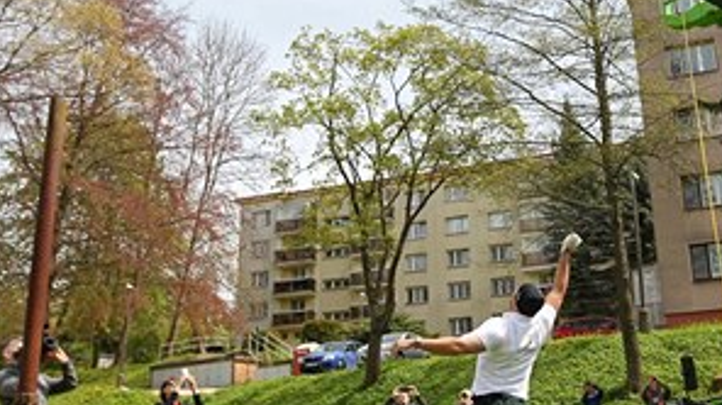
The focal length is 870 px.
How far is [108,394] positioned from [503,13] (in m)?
19.1

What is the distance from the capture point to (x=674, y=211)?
3459cm

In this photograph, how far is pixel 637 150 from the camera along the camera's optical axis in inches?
832

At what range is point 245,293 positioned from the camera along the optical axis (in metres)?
38.0

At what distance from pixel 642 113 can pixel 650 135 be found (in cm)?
60

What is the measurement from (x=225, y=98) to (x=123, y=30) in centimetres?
773

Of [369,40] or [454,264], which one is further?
[454,264]

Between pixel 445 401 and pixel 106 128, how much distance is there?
52.0 feet

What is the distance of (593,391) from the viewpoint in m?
19.6

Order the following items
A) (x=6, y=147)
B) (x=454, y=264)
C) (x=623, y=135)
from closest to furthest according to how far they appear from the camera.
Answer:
(x=623, y=135)
(x=6, y=147)
(x=454, y=264)

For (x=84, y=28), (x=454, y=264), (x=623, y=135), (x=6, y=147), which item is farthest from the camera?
(x=454, y=264)

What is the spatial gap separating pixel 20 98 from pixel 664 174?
18730 millimetres

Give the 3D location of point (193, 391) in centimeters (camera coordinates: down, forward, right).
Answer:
(232, 1104, -201)

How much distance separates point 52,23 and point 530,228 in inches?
1878

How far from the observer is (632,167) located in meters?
21.7

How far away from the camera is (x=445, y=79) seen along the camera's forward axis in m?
28.1

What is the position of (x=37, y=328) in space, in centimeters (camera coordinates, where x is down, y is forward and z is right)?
(76, 556, -194)

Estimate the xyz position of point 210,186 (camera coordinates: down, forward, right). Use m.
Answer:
(-0.68, 36.93, -6.09)

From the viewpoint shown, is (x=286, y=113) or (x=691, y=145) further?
(x=286, y=113)

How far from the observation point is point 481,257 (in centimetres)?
7148

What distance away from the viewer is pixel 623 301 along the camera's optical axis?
21.6 metres

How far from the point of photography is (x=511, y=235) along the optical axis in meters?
70.9

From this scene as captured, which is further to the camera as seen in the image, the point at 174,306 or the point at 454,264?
the point at 454,264
